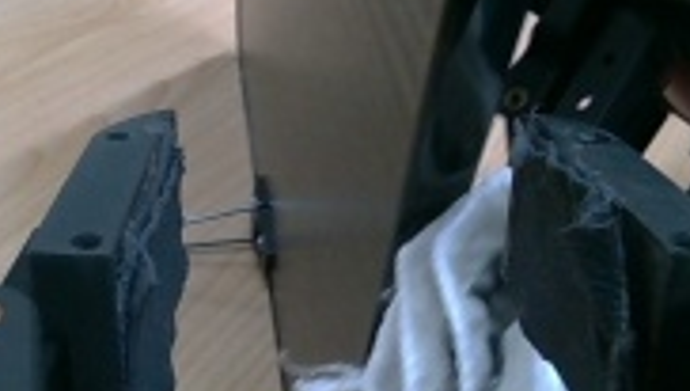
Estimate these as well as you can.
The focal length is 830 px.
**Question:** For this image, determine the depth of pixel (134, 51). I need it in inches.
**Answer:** Maybe 17.6 inches.

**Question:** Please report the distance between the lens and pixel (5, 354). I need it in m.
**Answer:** Depth: 0.064 meters.

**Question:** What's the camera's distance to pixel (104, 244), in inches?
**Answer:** Roughly 3.0 inches from the viewpoint.

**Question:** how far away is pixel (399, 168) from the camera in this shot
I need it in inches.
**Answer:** About 5.8 inches from the camera.

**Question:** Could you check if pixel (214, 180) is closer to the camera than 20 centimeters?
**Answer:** no

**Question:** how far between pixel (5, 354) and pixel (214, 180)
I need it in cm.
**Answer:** About 34.9 centimeters apart.

